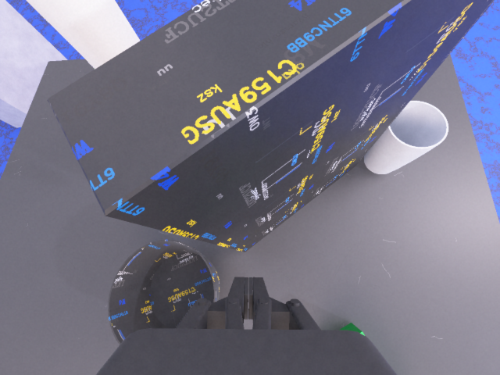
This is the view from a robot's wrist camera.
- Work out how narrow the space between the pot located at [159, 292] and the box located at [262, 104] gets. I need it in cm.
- Roughly 3.1cm
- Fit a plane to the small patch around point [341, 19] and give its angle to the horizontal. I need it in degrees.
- Roughly 0°
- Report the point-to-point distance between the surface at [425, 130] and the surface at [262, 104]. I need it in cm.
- Roughly 27.0cm
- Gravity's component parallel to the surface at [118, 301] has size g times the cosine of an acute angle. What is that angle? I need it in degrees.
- Roughly 8°
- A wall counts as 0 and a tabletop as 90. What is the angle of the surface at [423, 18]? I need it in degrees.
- Roughly 0°
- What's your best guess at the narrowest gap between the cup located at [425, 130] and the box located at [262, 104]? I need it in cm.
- Roughly 0.6cm
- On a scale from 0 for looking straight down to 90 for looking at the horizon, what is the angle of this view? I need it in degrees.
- Roughly 19°
